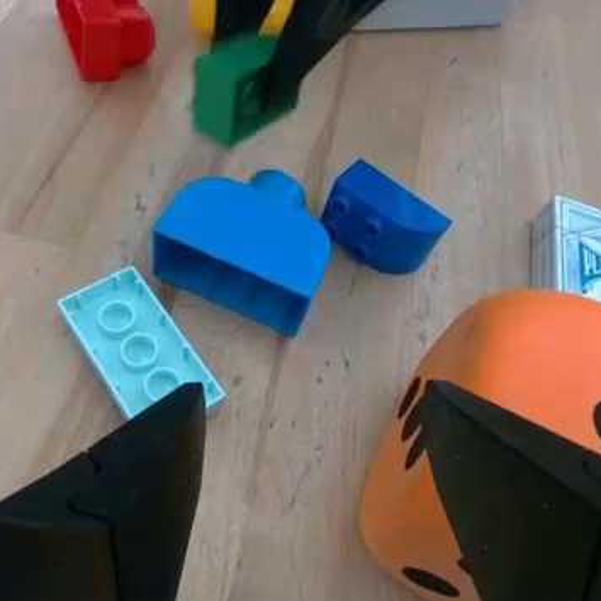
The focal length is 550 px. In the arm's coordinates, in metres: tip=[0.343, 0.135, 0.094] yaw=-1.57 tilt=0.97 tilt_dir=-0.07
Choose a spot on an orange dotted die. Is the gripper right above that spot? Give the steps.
Orange dotted die: at (545, 350)
Going straight down, the gripper lands at: (258, 516)
Gap right in the image ≈ 0.065 m
Gap up in the image ≈ 0.024 m
Image right, in the arm's axes = (cos(yaw), sin(yaw)) = (cos(-1.57), sin(-1.57)) = (0.001, -1.000)
Image up, in the arm's axes = (-sin(yaw), cos(yaw)) = (1.000, 0.001)
Move = gap right × image right + gap up × image up = 0.065 × (0.001, -1.000) + 0.024 × (1.000, 0.001) = (0.024, -0.065) m
New position = tip + move = (0.343, 0.135) + (0.024, -0.065) = (0.367, 0.070) m
Distance to move = √(0.024² + (-0.065)²) = 0.069 m
Lined up (within 0.02 m)? 0.069 ≥ 0.02, so no
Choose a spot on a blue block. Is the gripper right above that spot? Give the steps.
Blue block: at (138, 348)
Going straight down, the gripper lands at: (258, 516)
Gap right in the image ≈ -0.045 m
Gap up in the image ≈ 0.052 m
Image right, in the arm's axes = (cos(yaw), sin(yaw)) = (cos(-1.57), sin(-1.57)) = (0.001, -1.000)
Image up, in the arm's axes = (-sin(yaw), cos(yaw)) = (1.000, 0.001)
Move = gap right × image right + gap up × image up = -0.045 × (0.001, -1.000) + 0.052 × (1.000, 0.001) = (0.052, 0.045) m
New position = tip + move = (0.343, 0.135) + (0.052, 0.045) = (0.395, 0.180) m
Distance to move = √(0.052² + 0.045²) = 0.069 m
Lined up (within 0.02 m)? 0.069 ≥ 0.02, so no
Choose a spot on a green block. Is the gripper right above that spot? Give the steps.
Green block: at (231, 112)
Going straight down, the gripper lands at: (258, 516)
Gap right in the image ≈ -0.018 m
Gap up in the image ≈ 0.129 m
Image right, in the arm's axes = (cos(yaw), sin(yaw)) = (cos(-1.57), sin(-1.57)) = (0.001, -1.000)
Image up, in the arm's axes = (-sin(yaw), cos(yaw)) = (1.000, 0.001)
Move = gap right × image right + gap up × image up = -0.018 × (0.001, -1.000) + 0.129 × (1.000, 0.001) = (0.129, 0.018) m
New position = tip + move = (0.343, 0.135) + (0.129, 0.018) = (0.472, 0.153) m
Distance to move = √(0.129² + 0.018²) = 0.130 m
Lined up (within 0.02 m)? 0.130 ≥ 0.02, so no
